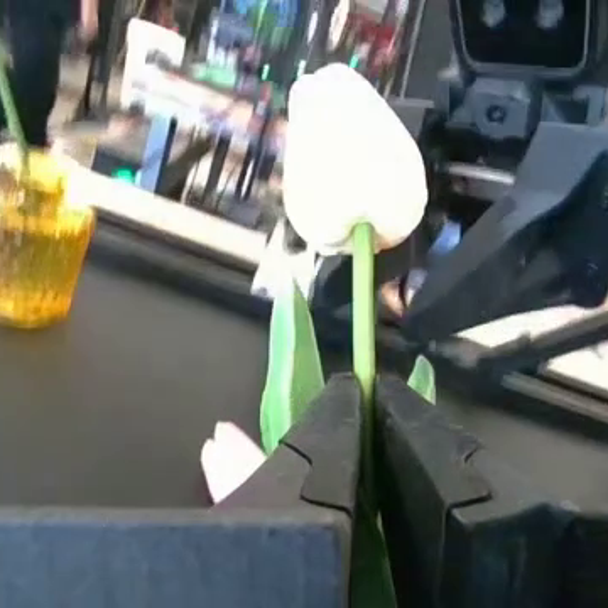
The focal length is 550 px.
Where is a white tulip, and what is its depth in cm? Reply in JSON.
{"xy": [353, 159], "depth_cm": 11.1}
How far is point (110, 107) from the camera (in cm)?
366.6
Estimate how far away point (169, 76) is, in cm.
139.8
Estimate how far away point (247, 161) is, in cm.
245.1
